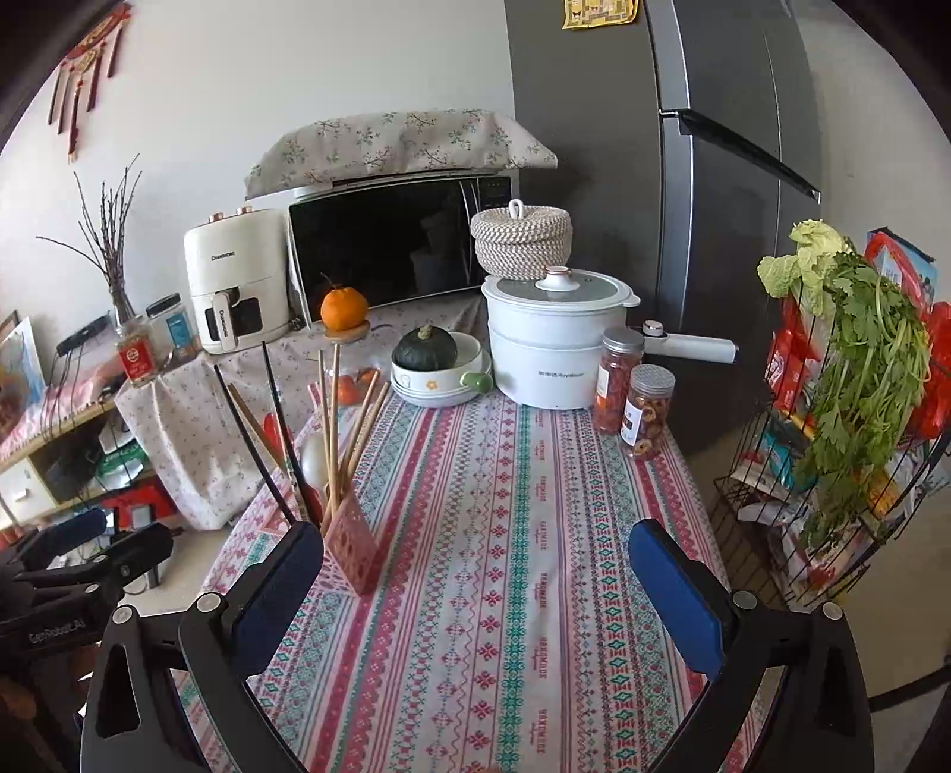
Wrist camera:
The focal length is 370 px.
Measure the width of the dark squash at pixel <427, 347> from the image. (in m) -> 0.099 m
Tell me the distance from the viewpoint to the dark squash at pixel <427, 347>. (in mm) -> Estimated at 556 mm.
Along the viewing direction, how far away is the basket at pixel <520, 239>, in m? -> Roughly 0.485 m from the viewpoint.
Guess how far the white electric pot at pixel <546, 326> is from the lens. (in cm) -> It's 46.4 cm away.
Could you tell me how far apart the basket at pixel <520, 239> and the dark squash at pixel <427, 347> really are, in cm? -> About 21.6 cm, straight-line.
